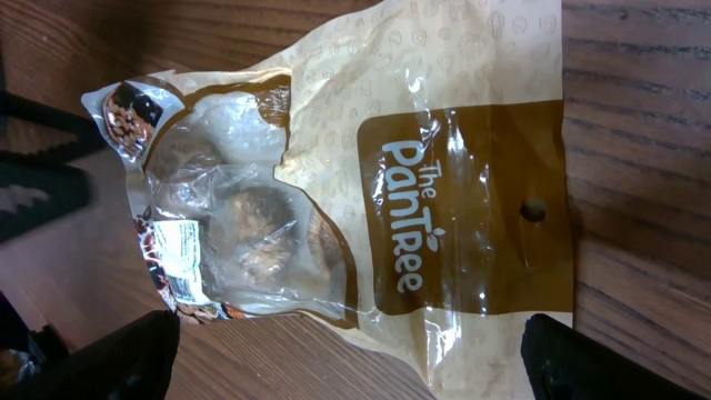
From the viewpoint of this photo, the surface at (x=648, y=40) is 0.099m away.
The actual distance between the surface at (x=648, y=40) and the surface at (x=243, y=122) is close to 0.145m.
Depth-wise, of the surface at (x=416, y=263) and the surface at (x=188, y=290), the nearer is the surface at (x=416, y=263).
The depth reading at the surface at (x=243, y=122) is 0.161m.
